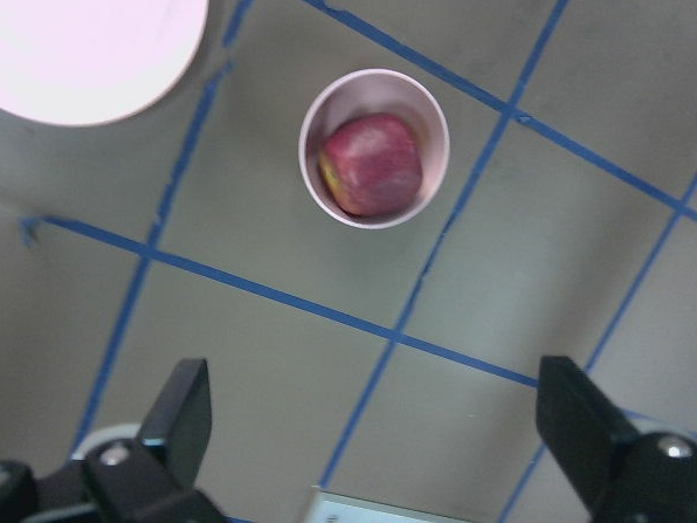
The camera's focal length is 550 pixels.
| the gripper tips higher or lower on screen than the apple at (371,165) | lower |
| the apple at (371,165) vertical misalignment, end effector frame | 0.04 m up |
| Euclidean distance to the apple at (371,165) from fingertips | 0.27 m |
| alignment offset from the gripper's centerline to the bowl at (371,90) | 0.01 m right, 0.10 m up |
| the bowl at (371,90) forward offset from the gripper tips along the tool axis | 0.31 m |
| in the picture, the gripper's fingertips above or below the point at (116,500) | above |
